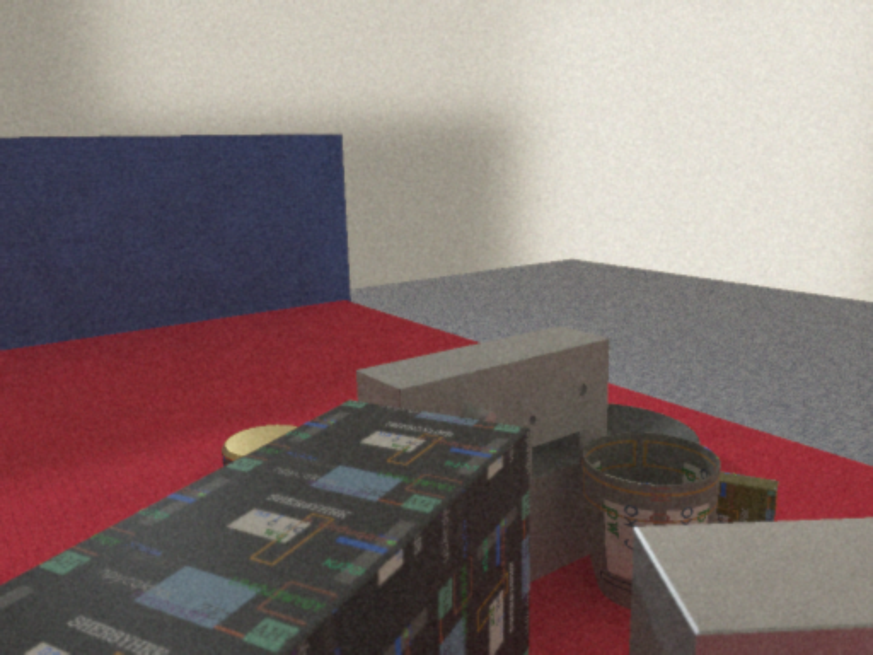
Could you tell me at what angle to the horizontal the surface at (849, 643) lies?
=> 90 degrees.
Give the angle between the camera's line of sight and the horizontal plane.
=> 13 degrees.
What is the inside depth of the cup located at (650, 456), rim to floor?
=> 3.6 in.
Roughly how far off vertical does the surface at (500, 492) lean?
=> 0 degrees.
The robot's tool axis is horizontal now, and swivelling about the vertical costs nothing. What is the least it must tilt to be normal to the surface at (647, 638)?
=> 0 degrees.
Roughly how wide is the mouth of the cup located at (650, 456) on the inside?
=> 3.3 in.
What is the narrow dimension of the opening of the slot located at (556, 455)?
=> 0.9 in.
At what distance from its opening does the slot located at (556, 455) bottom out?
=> 1.2 in.
